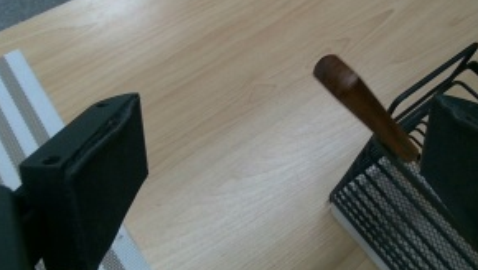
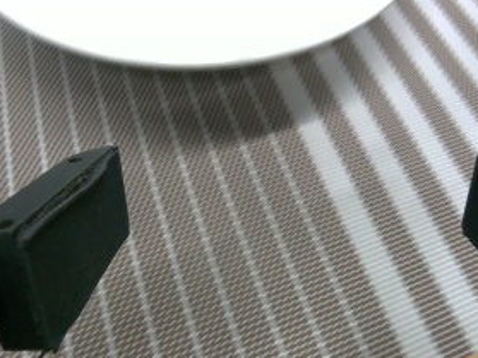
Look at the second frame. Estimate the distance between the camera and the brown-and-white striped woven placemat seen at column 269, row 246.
The camera is separated from the brown-and-white striped woven placemat seen at column 269, row 246 by 13.6cm.

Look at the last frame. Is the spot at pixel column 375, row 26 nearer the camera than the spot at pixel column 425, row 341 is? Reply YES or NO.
NO

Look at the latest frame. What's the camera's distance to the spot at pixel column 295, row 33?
The picture puts the spot at pixel column 295, row 33 at a depth of 13.5cm.

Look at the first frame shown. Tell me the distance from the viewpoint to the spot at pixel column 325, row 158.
Relative to the camera, the spot at pixel column 325, row 158 sits at a depth of 30.6cm.

